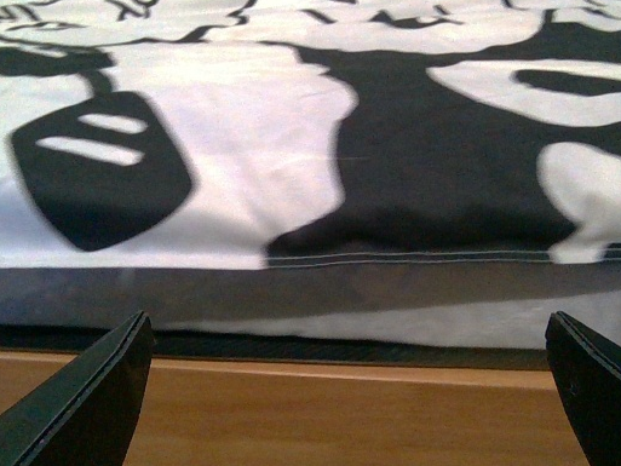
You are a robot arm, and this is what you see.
- point (134,318) depth estimate: 0.095 meters
- point (133,349) depth estimate: 0.089 meters
- point (5,234) depth estimate: 0.191 meters
- point (276,167) depth estimate: 0.201 meters
- point (608,347) depth estimate: 0.086 meters
- point (369,177) depth estimate: 0.200 meters
